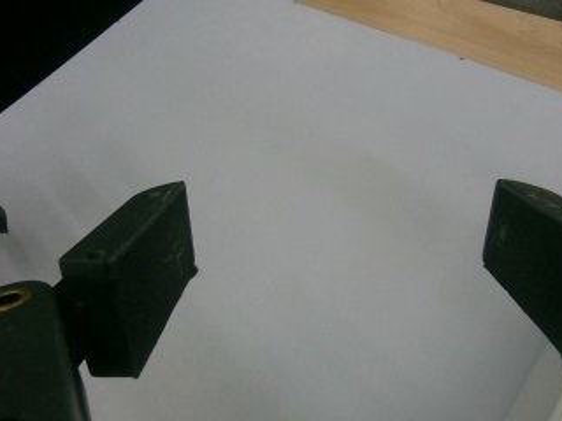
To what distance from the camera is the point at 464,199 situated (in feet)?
0.85

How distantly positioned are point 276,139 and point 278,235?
0.09 metres

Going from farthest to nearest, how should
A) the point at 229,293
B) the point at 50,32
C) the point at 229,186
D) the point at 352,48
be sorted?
the point at 50,32 → the point at 352,48 → the point at 229,186 → the point at 229,293

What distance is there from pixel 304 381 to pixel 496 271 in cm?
17.4

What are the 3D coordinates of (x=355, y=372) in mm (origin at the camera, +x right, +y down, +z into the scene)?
(45, 98, 228)

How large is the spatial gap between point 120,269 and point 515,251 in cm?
8.5

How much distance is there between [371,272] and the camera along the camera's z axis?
25.5cm

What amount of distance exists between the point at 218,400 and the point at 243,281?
3.09 inches

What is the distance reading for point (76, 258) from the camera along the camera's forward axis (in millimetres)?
69

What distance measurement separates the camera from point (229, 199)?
319mm

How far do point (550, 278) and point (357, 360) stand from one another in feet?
0.57

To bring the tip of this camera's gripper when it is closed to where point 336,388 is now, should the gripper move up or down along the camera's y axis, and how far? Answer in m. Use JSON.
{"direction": "down", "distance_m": 0.101}

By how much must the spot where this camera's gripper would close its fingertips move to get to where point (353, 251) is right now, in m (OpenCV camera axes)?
(0.033, 0.023, 0.154)

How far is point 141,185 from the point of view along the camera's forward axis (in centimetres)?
35.4

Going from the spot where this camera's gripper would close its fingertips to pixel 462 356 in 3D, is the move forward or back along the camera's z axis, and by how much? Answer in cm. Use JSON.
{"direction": "forward", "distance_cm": 10.3}

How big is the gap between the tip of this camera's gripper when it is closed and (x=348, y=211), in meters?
0.17

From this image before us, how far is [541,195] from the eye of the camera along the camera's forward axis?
0.08 meters

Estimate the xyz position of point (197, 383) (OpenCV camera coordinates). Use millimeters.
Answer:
(-54, 113, 254)

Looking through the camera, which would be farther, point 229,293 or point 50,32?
point 50,32

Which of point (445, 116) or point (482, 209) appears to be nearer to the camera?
point (482, 209)

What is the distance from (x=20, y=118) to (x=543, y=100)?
0.53 meters

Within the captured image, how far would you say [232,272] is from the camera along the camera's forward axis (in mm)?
286

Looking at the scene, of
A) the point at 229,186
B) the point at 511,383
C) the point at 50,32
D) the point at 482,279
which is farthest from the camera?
the point at 50,32

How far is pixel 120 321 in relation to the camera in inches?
2.81

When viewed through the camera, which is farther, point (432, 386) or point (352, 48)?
point (352, 48)

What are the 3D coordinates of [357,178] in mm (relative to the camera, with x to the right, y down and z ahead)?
(60, -25, 293)

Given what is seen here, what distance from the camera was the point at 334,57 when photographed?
36.5 centimetres
